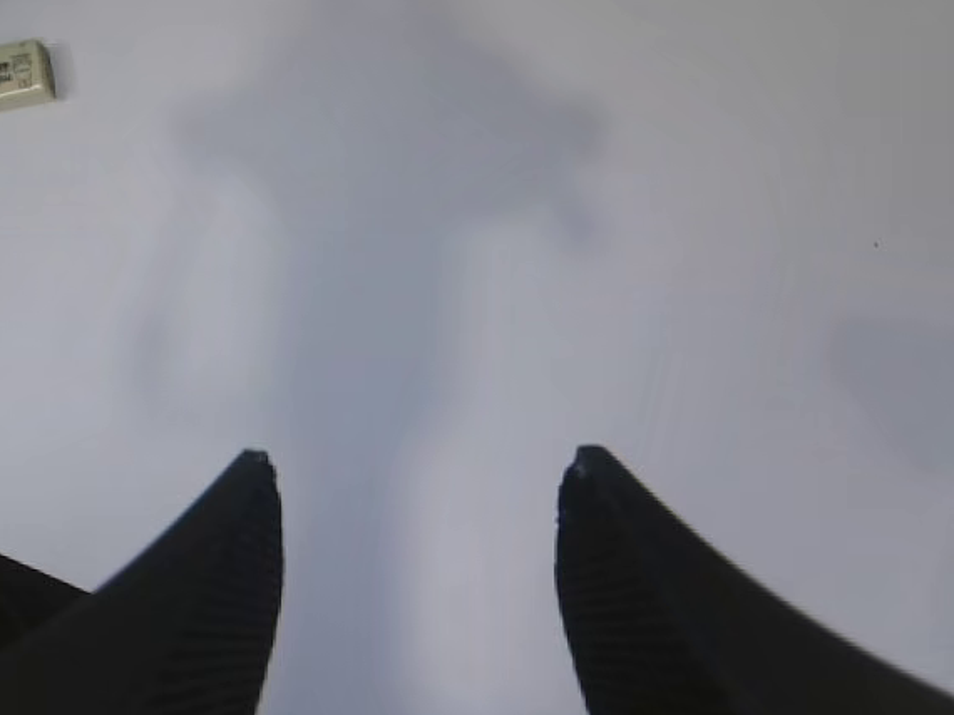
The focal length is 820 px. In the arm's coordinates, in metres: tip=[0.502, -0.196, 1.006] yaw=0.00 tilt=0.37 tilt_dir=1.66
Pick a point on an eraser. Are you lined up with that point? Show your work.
Eraser: pixel (5, 76)
Spot straight below the gripper: (420, 330)
Error right in the picture ≈ -0.163 m
Error up in the picture ≈ 0.101 m
Picture right, in the arm's axes = (cos(yaw), sin(yaw)) = (cos(0.00), sin(0.00)) = (1.000, 0.000)
Picture up, in the arm's axes = (-sin(yaw), cos(yaw)) = (0.000, 1.000)
Move = error right × picture right + error up × picture up = -0.163 × (1.000, 0.000) + 0.101 × (0.000, 1.000) = (-0.163, 0.101) m
Target = tip + move = (0.502, -0.196) + (-0.163, 0.101) = (0.339, -0.095) m
Distance to move = √((-0.163)² + 0.101²) = 0.192 m
Lined up (within 0.02 m)? 0.192 ≥ 0.02, so no
